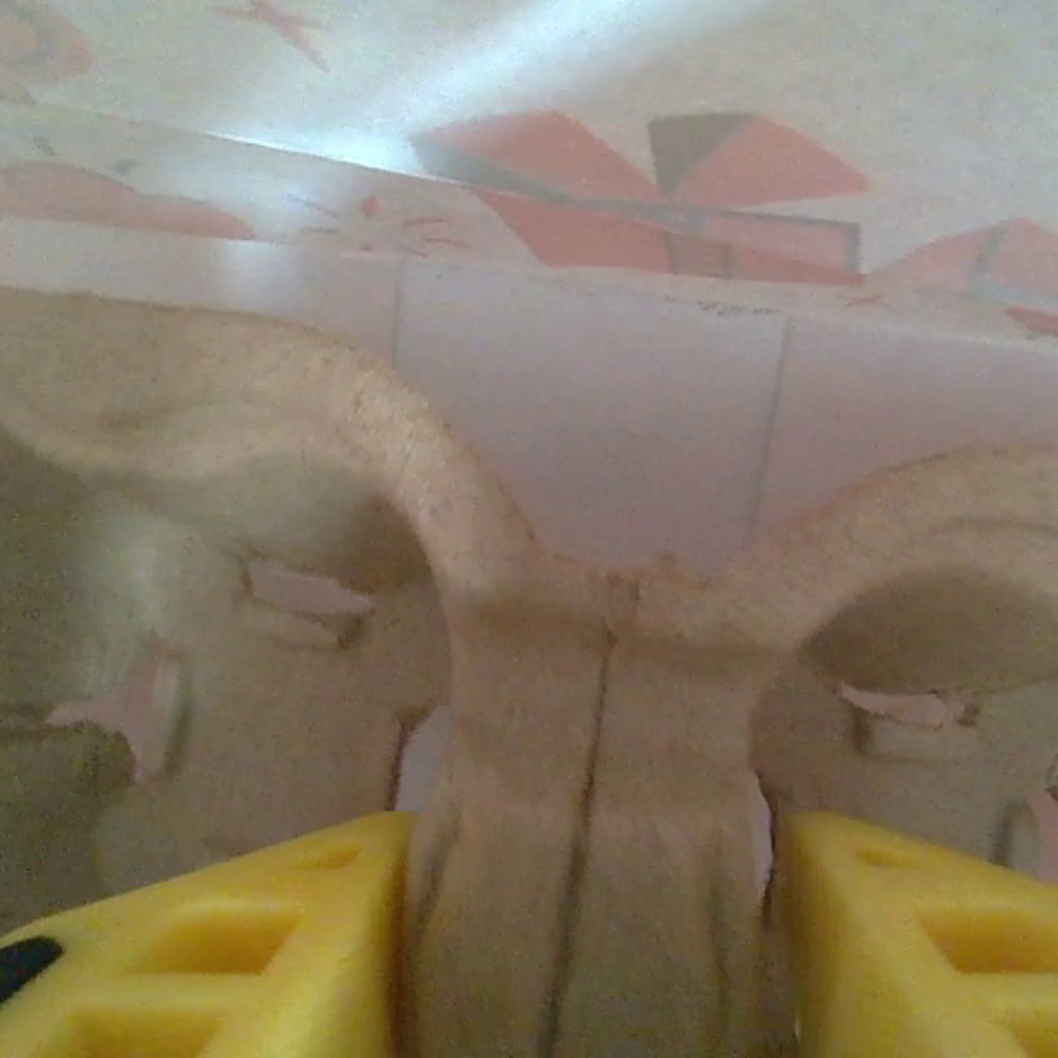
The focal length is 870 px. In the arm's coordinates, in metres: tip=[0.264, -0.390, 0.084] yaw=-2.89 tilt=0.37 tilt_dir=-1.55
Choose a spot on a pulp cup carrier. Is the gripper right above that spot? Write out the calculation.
Pulp cup carrier: pixel (605, 662)
Spot straight below the gripper: (604, 851)
Offset right in the picture ~ -0.001 m
Offset up in the picture ~ 0.026 m
Picture right, in the arm's axes = (cos(yaw), sin(yaw)) = (cos(-2.89), sin(-2.89)) = (-0.969, -0.249)
Picture up, in the arm's axes = (-sin(yaw), cos(yaw)) = (0.249, -0.969)
Move = offset right * picture right + offset up * picture up = -0.001 * (-0.969, -0.249) + 0.026 * (0.249, -0.969) = (0.007, -0.025) m
Target = tip + move = (0.264, -0.390) + (0.007, -0.025) = (0.271, -0.415) m
Distance to move = sqrt(0.007**2 + (-0.025)**2) = 0.026 m
Lined up (within 0.02 m)? 0.026 >= 0.02, so no
